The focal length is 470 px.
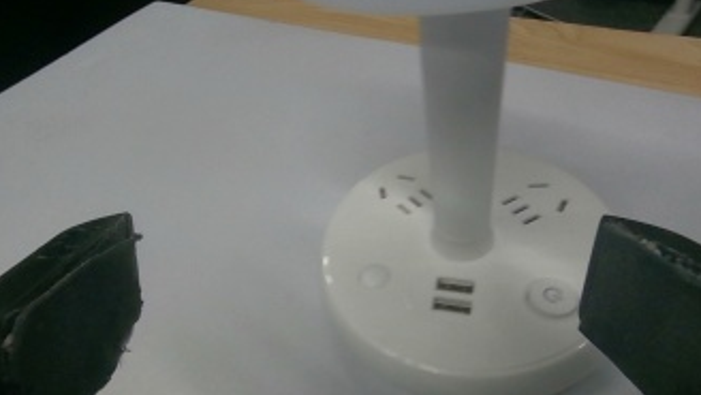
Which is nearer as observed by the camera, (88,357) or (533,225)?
(88,357)

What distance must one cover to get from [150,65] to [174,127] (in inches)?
4.68

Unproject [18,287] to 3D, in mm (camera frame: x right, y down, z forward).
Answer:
(-45, 12, 59)

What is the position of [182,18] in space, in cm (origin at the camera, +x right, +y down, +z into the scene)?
(-17.8, -19.1, 48.1)

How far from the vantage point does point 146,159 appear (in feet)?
1.030

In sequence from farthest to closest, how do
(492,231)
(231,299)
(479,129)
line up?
1. (231,299)
2. (492,231)
3. (479,129)

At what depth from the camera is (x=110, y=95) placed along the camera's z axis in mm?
389

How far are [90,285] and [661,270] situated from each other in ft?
0.289

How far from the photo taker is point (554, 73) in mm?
306

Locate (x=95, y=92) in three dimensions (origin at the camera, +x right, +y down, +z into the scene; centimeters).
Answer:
(-22.8, -9.4, 39.8)

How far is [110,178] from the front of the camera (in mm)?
305

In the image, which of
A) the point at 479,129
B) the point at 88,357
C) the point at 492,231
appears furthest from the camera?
the point at 492,231

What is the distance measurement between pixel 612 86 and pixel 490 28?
20.6 centimetres

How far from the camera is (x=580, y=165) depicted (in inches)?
9.73

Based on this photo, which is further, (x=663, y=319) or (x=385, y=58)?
(x=385, y=58)

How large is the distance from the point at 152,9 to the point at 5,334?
21.55 inches

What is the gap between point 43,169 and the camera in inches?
12.81

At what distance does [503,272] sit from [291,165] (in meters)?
0.151

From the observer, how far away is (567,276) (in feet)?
0.552

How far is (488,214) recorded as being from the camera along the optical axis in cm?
17.2

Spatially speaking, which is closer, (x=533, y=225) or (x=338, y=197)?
(x=533, y=225)

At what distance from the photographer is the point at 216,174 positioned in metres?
0.290

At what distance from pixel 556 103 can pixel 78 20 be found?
0.563m
